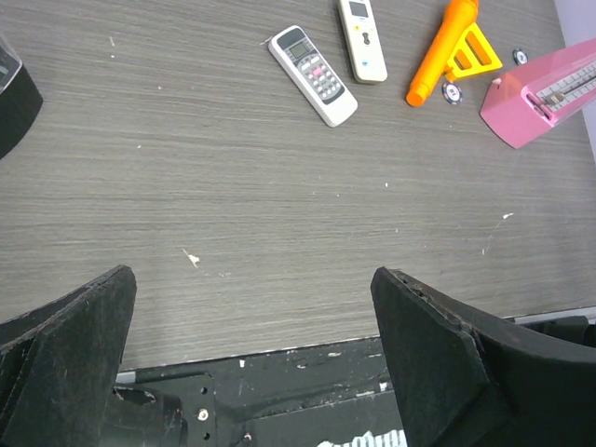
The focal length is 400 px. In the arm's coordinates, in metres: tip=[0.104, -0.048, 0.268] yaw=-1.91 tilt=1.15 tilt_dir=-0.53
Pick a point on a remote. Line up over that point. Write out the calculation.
Remote: pixel (299, 58)
Spot straight below the gripper: (155, 304)
Gap right in the image ≈ 0.154 m
Gap up in the image ≈ 0.303 m
Image right, in the arm's axes = (cos(yaw), sin(yaw)) = (cos(-1.91), sin(-1.91)) = (-0.333, -0.943)
Image up, in the arm's axes = (-sin(yaw), cos(yaw)) = (0.943, -0.333)
Move = gap right × image right + gap up × image up = 0.154 × (-0.333, -0.943) + 0.303 × (0.943, -0.333) = (0.234, -0.246) m
Goal = tip + move = (0.104, -0.048) + (0.234, -0.246) = (0.338, -0.294) m
Length of the move = √(0.234² + (-0.246)²) = 0.340 m
Lined up before the move (within 0.02 m)? 0.340 ≥ 0.02, so no
